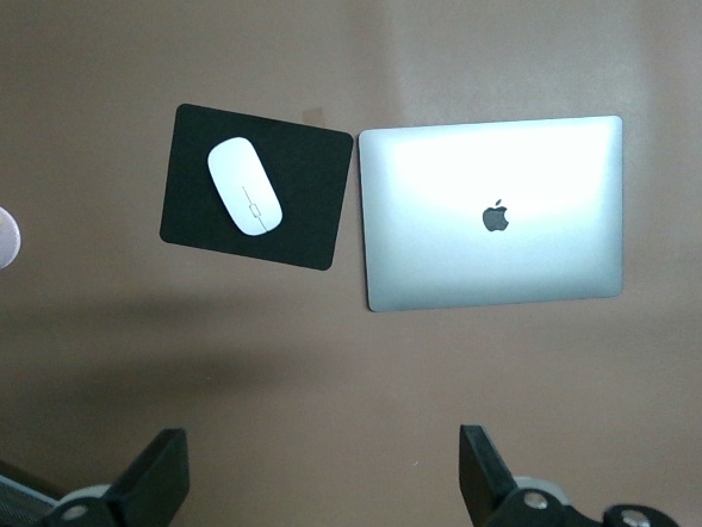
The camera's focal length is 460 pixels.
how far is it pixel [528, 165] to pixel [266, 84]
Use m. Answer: My estimate is 0.314 m.
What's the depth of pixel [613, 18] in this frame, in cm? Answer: Estimated at 51.2 cm.
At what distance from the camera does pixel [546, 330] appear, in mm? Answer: Depth: 555 mm.
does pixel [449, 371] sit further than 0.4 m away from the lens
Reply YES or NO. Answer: YES
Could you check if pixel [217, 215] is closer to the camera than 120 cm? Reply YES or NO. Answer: YES
